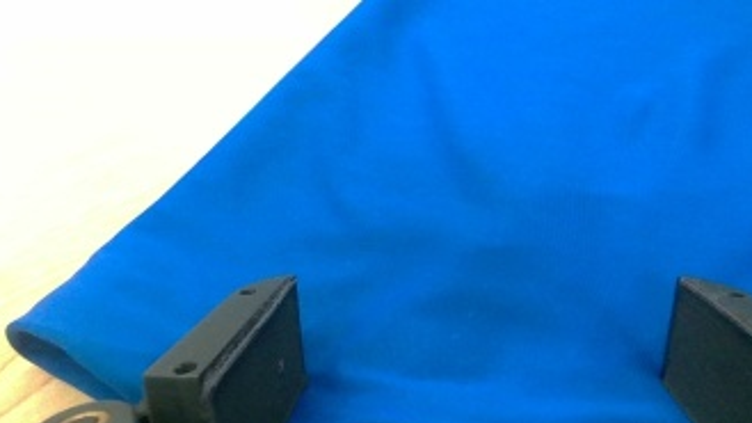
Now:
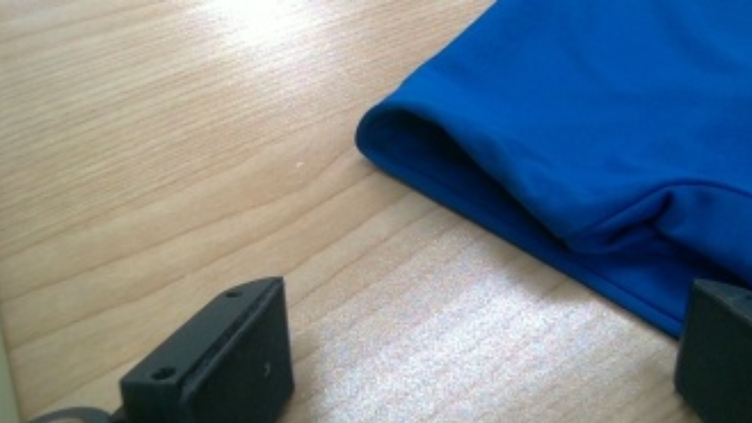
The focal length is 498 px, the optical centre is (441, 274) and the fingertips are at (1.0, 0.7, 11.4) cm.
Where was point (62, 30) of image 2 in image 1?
out of view
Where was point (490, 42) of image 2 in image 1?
[217, 183]
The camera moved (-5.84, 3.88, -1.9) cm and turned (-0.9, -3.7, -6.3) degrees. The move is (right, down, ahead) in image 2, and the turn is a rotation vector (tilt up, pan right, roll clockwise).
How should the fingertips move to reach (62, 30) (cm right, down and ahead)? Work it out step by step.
In image 1: out of view, so can't triangulate
Depth ≈ 15.8 cm
Right of the camera = (x − centre x) × depth ÷ focal length = (62 − 441) × 15.8 ÷ 498 = -12.0 cm
Down from the camera = (y − centre y) × depth ÷ focal length = (30 − 274) × 15.8 ÷ 498 = -7.7 cm
Offset = (right, down, depth) − fingertips = (-12.0, -7.7, 15.8) − (1.0, 0.7, 11.4) = (-13.0, -8.4, 4.4) cm
Between the fingers? no
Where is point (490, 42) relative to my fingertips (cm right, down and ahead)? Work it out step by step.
In image 1: (217, 183)
Lens distortion: small
Corrected for the turn = (217, 183) rotated by (0.9, 3.7, 6.3) degrees = (265, 156)
Disparity in x = 265 − 490 = -225 px
Pixels from centre = 265 − 441 = -176 px
Depth = (focal length × move right − pixels from centre × move ahead) ÷ disparity = (498 × (-5.84) − (-176) × (-1.9)) ÷ (-225) = (-2908.32 − 334.4) ÷ (-225) = -3242.72 ÷ (-225) = 14.4 cm
Right of the camera = (x − centre x) × depth ÷ focal length = (490 − 441) × 14.4 ÷ 498 = 1.4 cm
Down from the camera = (y − centre y) × depth ÷ focal length = (42 − 274) × 14.4 ÷ 498 = -6.7 cm
Offset = (right, down, depth) − fingertips = (1.4, -6.7, 14.4) − (1.0, 0.7, 11.4) = (0.4, -7.4, 3.0) cm
Between the fingers? no
